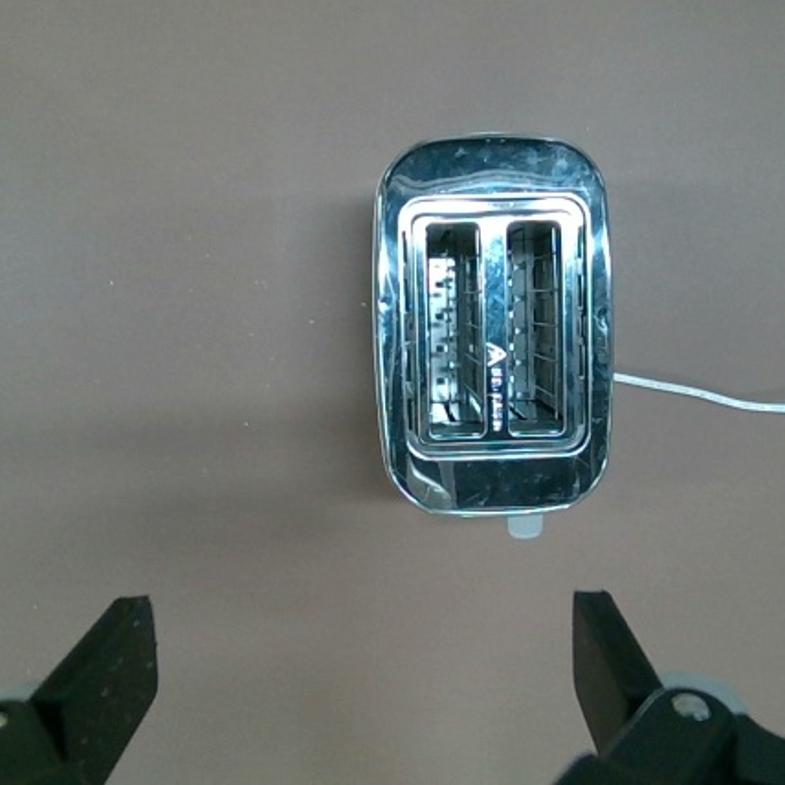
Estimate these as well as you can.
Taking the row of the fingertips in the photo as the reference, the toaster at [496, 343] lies above it.
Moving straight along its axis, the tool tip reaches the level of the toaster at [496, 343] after 30.5 centimetres.
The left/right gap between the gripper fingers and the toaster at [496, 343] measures 6.9 centimetres to the right.
